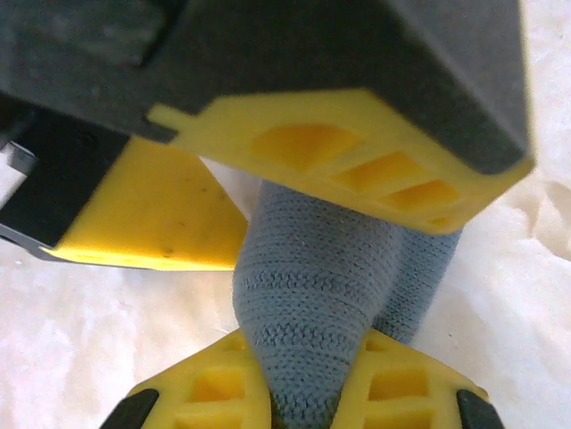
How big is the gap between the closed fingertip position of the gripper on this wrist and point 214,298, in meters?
0.05

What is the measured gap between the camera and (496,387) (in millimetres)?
98

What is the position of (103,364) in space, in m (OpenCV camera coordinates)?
(-0.072, 0.057, 0.137)

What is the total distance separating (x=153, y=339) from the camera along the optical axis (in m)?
0.13

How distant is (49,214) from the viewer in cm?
9.4

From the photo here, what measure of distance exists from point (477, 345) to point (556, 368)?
0.02 m

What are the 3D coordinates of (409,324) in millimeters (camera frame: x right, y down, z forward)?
(37, 32, 104)

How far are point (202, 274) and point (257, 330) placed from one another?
0.07 m

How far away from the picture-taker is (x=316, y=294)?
0.226ft

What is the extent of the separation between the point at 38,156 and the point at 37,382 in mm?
102

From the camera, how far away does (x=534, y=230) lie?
0.359 feet

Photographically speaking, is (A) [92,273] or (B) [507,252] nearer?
(B) [507,252]

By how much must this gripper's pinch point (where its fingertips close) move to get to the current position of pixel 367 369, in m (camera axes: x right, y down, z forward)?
(0.016, -0.004, -0.022)

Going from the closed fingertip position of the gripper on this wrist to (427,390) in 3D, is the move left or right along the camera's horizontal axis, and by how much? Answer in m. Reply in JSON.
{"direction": "right", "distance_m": 0.026}

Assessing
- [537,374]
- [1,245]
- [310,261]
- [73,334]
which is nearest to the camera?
[310,261]

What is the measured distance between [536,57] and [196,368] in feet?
0.51

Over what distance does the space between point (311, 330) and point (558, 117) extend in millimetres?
117

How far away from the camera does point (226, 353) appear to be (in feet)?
0.25

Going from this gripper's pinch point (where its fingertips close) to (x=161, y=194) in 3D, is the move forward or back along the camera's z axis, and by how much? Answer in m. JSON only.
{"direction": "forward", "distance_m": 0.021}

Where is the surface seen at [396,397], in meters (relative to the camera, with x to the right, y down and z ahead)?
(0.022, 0.036, 0.070)

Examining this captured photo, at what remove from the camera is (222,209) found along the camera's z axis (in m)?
0.13

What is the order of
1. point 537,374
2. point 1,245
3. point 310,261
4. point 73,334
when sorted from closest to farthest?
point 310,261 < point 537,374 < point 73,334 < point 1,245

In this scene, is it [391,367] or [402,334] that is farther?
[402,334]

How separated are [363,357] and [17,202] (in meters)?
0.10

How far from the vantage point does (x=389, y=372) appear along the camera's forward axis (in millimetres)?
71

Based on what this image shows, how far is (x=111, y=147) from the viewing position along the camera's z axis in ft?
0.35

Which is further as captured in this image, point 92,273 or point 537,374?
point 92,273
